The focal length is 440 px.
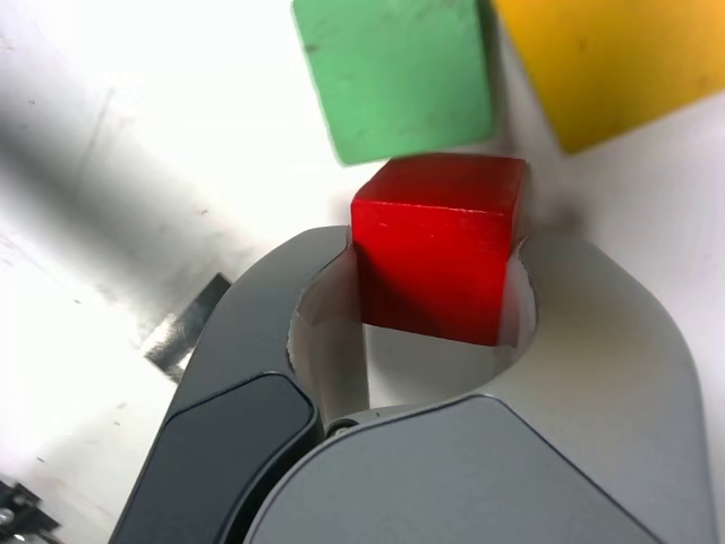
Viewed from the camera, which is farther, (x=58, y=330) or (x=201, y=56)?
(x=58, y=330)

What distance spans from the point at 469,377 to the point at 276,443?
0.144 meters

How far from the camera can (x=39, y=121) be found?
0.660 ft

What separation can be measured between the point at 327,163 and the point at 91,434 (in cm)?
35.0

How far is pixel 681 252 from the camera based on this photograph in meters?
0.136

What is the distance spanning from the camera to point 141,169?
195 mm

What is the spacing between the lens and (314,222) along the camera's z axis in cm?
17.8

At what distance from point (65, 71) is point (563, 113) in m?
0.194

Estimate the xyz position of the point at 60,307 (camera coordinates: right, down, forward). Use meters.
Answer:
(-0.190, 0.022, 0.279)

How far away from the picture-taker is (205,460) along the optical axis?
0.207ft

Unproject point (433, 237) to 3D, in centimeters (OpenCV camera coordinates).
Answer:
(1.8, -0.8, 10.7)

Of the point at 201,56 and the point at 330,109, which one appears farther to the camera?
the point at 201,56

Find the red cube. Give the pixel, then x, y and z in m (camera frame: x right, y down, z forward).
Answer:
[437,244], at (0.019, -0.007, 0.107)

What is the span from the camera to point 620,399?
60 millimetres

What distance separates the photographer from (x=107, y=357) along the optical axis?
29.2cm

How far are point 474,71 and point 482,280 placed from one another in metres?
0.047

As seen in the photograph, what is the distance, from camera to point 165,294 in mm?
235

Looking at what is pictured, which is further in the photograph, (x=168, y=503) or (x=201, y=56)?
(x=201, y=56)
